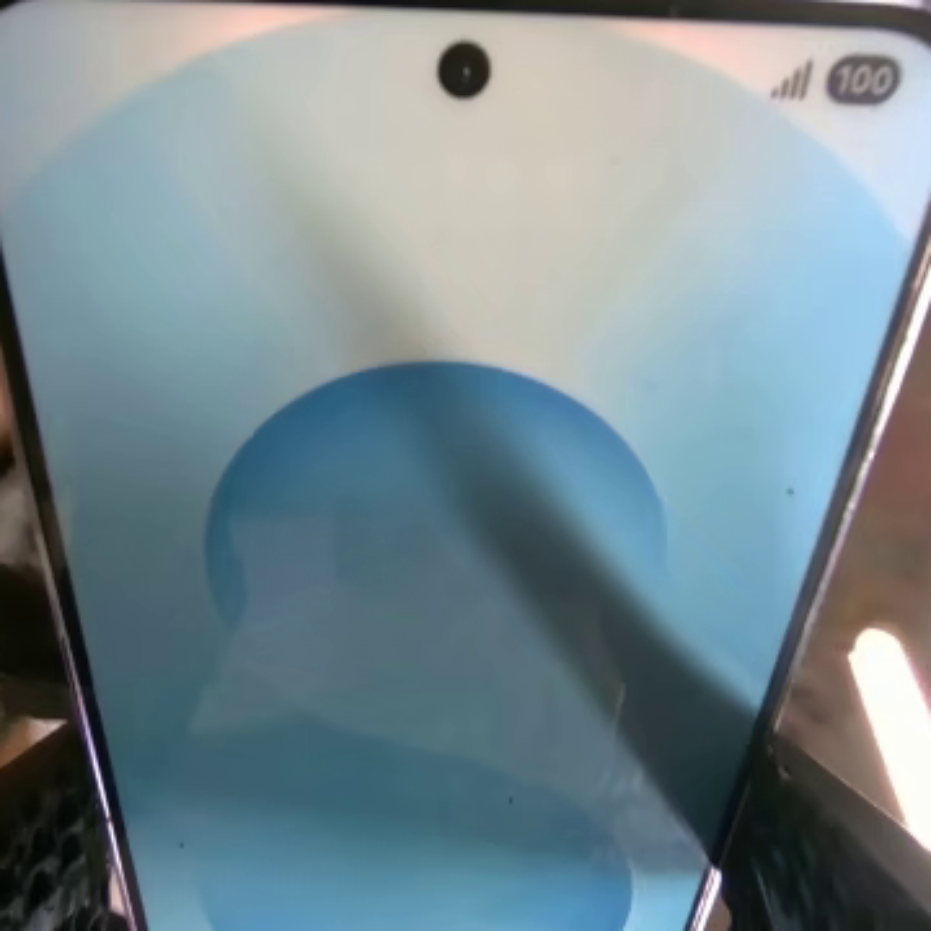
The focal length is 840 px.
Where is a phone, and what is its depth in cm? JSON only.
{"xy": [461, 272], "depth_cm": 6.5}
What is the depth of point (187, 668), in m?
0.08
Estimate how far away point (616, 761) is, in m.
0.08
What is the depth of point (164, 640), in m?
0.08
